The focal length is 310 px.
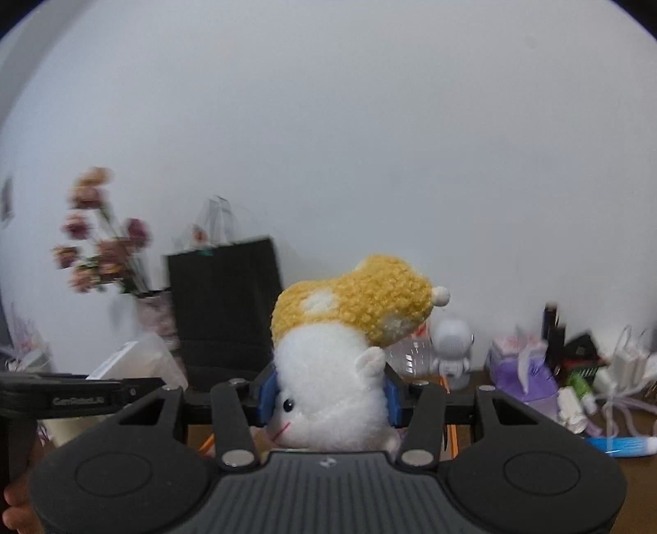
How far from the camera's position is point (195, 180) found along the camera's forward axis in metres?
0.66

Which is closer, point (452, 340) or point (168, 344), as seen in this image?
point (452, 340)

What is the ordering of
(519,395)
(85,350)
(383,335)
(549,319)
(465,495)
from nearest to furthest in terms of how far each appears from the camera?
(465,495), (383,335), (519,395), (549,319), (85,350)

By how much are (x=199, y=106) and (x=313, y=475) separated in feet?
2.65

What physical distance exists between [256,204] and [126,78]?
0.70 metres

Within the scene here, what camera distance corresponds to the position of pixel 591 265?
1.534ft

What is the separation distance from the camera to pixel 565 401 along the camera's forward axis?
36.6cm

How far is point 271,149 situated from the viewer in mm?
589

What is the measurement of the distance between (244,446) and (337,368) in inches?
2.22

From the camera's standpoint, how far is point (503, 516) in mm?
35

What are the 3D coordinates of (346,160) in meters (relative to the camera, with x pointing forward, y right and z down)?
(0.559, 0.034, -0.266)

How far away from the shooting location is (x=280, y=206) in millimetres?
620

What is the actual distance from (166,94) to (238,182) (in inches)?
15.19

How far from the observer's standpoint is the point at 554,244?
486 millimetres

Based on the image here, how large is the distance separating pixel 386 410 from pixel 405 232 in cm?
50.8

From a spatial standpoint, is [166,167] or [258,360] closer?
[258,360]

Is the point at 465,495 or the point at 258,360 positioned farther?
the point at 258,360

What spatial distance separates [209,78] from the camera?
0.57 metres

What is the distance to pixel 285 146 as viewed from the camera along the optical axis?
58.1 centimetres

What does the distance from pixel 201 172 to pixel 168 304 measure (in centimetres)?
32.5

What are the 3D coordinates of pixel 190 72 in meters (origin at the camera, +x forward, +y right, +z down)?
(0.577, -0.363, -0.584)

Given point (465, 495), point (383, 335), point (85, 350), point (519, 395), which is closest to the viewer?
point (465, 495)

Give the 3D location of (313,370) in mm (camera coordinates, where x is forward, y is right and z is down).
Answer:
(113, -6, 28)
